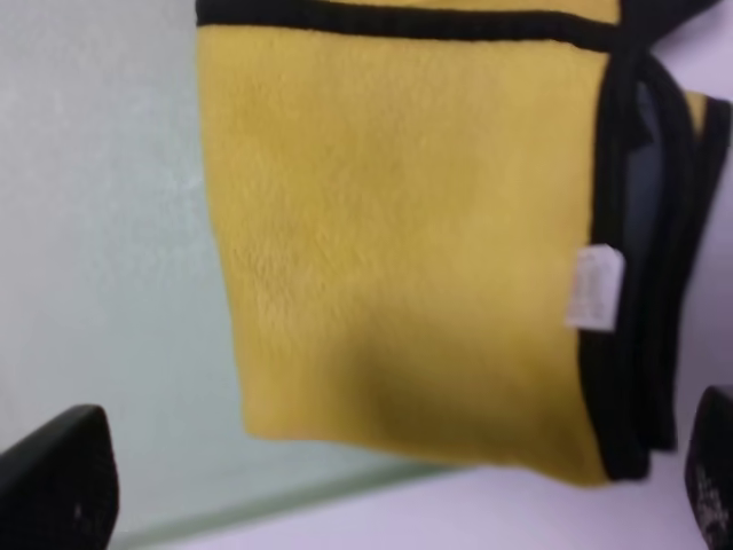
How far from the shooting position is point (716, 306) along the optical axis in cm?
28.0

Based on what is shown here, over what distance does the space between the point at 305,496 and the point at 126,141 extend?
0.158 metres

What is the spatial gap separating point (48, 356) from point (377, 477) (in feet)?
0.460

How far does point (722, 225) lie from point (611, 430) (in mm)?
104

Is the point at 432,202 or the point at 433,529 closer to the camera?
the point at 432,202

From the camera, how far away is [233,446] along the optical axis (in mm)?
283

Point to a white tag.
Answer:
(594,287)

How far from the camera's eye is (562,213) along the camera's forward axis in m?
0.222

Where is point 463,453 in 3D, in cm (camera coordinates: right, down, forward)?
(3.4, 6.3, 24.3)

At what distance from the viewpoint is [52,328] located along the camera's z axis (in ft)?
0.911

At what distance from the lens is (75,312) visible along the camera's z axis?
27.7cm

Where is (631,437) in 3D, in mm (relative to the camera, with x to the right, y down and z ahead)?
(86, 53, 228)

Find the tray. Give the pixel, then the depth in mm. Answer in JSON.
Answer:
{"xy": [102, 228], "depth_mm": 273}

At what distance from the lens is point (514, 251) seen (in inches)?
8.84

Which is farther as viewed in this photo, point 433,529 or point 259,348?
point 433,529

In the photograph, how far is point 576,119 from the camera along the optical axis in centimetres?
22.2

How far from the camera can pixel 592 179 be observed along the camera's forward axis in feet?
0.724

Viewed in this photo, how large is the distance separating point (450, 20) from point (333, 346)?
0.116m

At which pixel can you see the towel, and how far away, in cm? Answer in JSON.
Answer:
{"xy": [402, 228], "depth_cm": 23.1}
